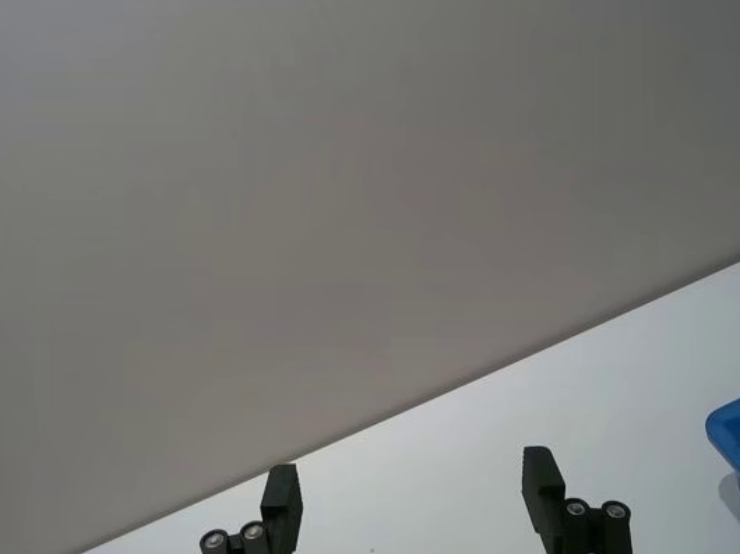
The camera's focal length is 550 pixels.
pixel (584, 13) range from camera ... 388 mm
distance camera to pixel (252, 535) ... 156 mm
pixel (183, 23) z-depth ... 370 mm
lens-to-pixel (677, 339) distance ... 432 mm
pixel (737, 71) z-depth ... 414 mm
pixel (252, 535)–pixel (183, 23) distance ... 335 mm
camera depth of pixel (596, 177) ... 438 mm
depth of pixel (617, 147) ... 430 mm
